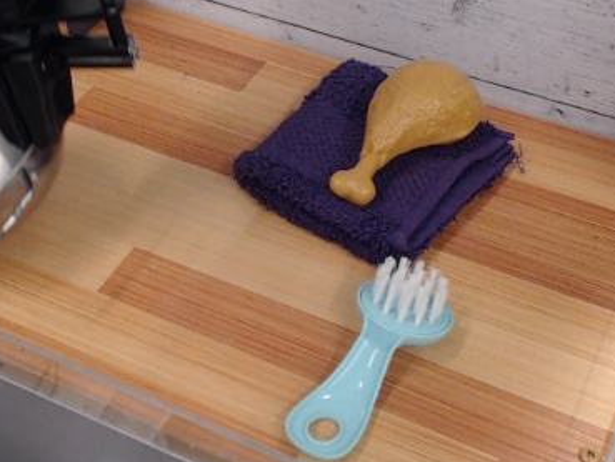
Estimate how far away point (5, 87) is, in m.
0.413
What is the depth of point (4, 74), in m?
0.411
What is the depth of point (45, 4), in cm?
38.6
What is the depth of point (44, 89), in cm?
39.9
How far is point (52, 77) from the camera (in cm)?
39.8
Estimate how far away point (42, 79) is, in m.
0.396
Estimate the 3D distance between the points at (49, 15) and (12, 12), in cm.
1.3
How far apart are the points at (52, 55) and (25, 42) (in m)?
0.011
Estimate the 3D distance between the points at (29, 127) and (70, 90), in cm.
2.5
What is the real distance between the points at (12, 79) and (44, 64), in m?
0.036
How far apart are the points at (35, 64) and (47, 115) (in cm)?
2.7
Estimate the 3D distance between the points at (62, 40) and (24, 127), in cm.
5.0
